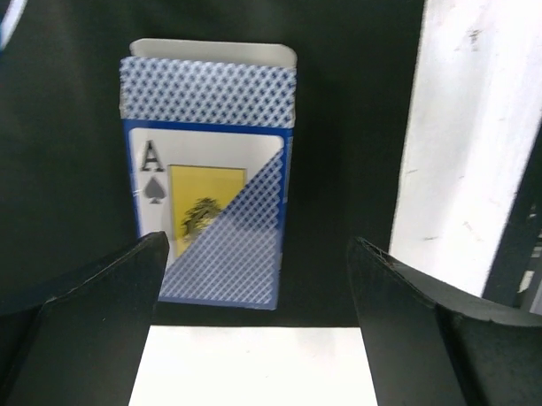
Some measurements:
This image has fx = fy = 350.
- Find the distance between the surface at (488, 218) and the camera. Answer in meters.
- 0.170 m
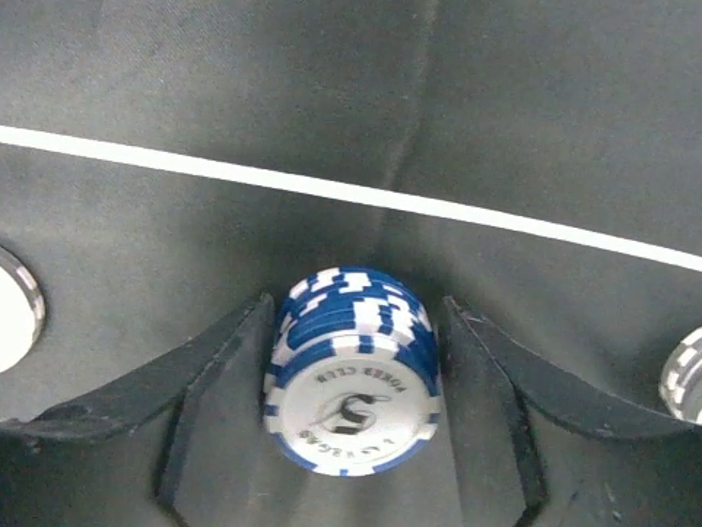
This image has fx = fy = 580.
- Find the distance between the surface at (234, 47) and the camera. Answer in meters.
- 0.121 m
